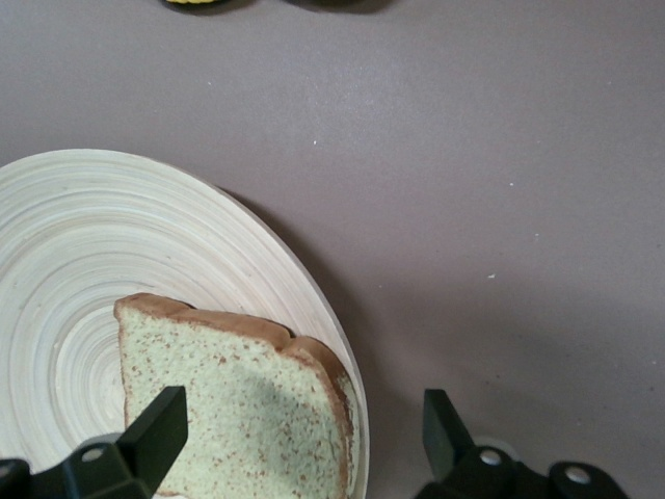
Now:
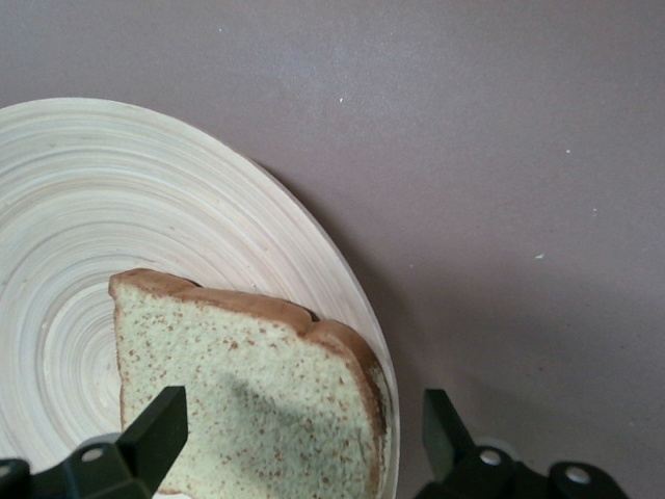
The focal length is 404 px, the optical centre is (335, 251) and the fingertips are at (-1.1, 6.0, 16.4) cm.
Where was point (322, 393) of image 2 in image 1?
[298, 400]
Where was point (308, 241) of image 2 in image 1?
[284, 269]
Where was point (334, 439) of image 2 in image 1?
[308, 440]
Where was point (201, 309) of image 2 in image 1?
[193, 328]
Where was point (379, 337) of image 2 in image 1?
[347, 350]
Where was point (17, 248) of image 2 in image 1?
[32, 277]
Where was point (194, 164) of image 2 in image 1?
[186, 203]
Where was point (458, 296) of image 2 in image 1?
[421, 312]
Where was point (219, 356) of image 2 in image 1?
[210, 369]
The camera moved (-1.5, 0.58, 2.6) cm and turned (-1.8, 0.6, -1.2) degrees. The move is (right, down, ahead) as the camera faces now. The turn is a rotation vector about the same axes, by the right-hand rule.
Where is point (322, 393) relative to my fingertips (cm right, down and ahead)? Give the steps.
Match in image 1: (298, 400)
Lens distortion: small
With the camera's turn undone = (298, 400) rotated by (1.8, -0.6, 1.2) degrees = (291, 385)
Shift in x = 291 - 322 = -31 px
Pixels from centre = 291 - 335 = -44 px
Depth = (focal length · move right - pixels from centre · move ahead) / shift = (404 · (-1.5) - (-44) · 2.6) / (-31) = (-606 - (-114.4)) / (-31) = -491.6 / (-31) = 15.9 cm
Right of the camera = (x - centre x) · depth / focal length = (322 - 335) · 15.9 / 404 = -0.5 cm
Down from the camera = (y - centre y) · depth / focal length = (393 - 251) · 15.9 / 404 = 5.6 cm
From the fingertips = (right, down, depth) - fingertips = (-0.5, 5.6, 15.9) - (-1.1, 6.0, 16.4) = (0.6, -0.4, -0.5) cm
Is that point where the fingertips would close? yes
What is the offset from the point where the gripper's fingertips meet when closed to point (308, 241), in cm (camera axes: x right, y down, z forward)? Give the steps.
Match in image 1: (284, 269)
Lens distortion: small
With the camera's turn undone = (284, 269) rotated by (1.8, -0.6, 1.2) degrees = (280, 255)
Shift in x = 280 - 308 = -28 px
Pixels from centre = 280 - 335 = -55 px
Depth = (focal length · move right - pixels from centre · move ahead) / shift = (404 · (-1.5) - (-55) · 2.6) / (-28) = (-606 - (-143)) / (-28) = -463 / (-28) = 16.5 cm
Right of the camera = (x - centre x) · depth / focal length = (308 - 335) · 16.5 / 404 = -1.1 cm
Down from the camera = (y - centre y) · depth / focal length = (241 - 251) · 16.5 / 404 = -0.4 cm
From the fingertips = (right, down, depth) - fingertips = (-1.1, -0.4, 16.5) - (-1.1, 6.0, 16.4) = (0.0, -6.4, 0.1) cm
Is that point where the fingertips would close? no
